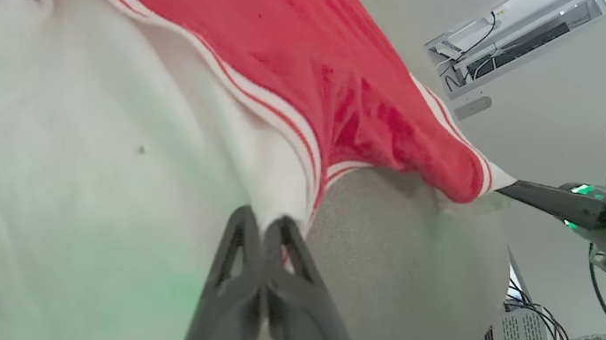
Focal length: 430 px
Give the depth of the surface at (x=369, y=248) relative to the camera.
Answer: around 28.2 centimeters
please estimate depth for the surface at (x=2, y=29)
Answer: around 13.7 centimeters
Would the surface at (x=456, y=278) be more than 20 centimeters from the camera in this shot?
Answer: yes
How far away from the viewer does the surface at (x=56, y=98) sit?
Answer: around 14.0 centimeters
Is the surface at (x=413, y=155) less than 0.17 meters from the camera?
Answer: no
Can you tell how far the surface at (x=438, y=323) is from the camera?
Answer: around 34.2 centimeters
